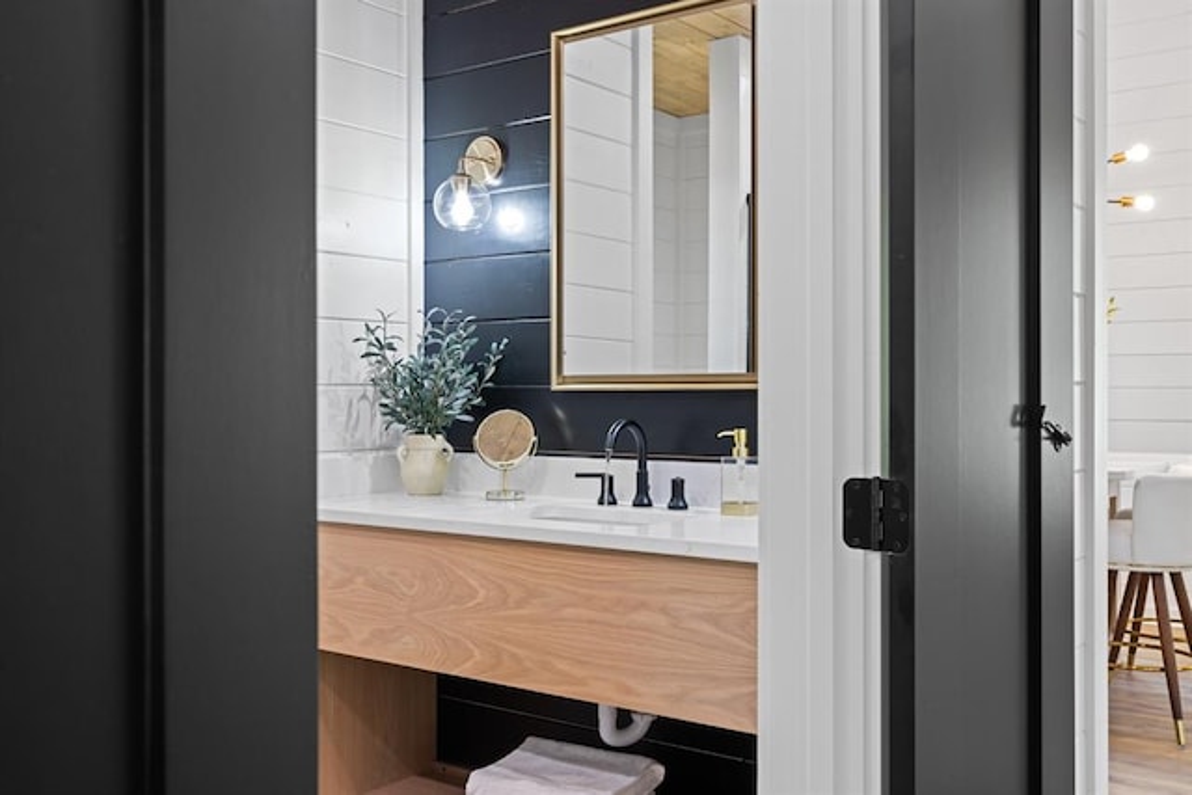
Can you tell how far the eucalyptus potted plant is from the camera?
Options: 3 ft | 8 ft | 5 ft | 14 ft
14 ft

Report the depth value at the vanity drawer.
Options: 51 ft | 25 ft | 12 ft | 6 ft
12 ft

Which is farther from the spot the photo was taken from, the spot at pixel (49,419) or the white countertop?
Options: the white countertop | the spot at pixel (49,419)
the white countertop

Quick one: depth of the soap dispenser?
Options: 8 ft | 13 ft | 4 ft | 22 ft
13 ft

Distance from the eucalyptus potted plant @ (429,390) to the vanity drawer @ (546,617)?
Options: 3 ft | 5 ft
3 ft

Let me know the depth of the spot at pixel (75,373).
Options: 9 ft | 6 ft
6 ft

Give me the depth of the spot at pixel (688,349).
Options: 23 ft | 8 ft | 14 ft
14 ft

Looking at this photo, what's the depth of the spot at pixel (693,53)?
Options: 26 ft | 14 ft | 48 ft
14 ft

